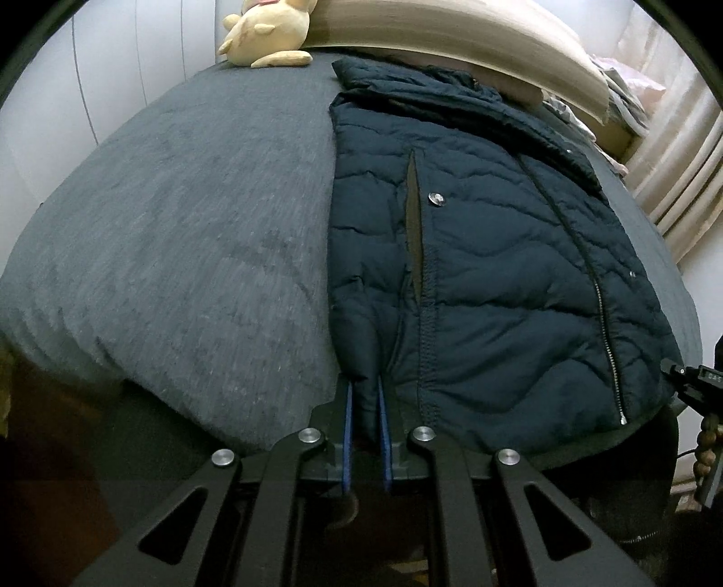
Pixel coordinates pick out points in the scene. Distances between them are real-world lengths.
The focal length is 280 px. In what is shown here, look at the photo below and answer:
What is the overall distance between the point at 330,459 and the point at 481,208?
20.6 centimetres

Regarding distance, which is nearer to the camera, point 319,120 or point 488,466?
point 488,466

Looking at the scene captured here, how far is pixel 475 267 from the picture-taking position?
6.61 inches

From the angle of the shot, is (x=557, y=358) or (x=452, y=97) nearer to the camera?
(x=557, y=358)

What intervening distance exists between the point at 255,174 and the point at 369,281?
0.135 m

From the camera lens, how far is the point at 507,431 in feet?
0.414

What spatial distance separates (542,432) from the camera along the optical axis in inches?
4.89

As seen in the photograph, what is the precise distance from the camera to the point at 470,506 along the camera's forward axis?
0.049 m

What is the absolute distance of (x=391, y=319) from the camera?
0.475 ft

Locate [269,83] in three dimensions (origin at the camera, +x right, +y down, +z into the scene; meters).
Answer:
(-0.145, -0.354, 0.304)

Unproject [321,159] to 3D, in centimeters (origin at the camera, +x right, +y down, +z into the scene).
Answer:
(-3.6, -13.1, 21.3)

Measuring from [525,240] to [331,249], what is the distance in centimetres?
15.5

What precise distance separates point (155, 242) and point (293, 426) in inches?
5.90

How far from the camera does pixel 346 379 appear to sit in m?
0.120

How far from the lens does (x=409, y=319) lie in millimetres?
149

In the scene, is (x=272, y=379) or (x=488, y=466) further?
(x=272, y=379)

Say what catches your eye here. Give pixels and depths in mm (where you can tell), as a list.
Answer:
- jacket [475,271]: 166 mm
- beige headboard [452,31]
- yellow plush toy [266,31]
- collar [452,90]
- grey bedspread [181,226]: 155 mm

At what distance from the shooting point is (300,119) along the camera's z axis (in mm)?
247
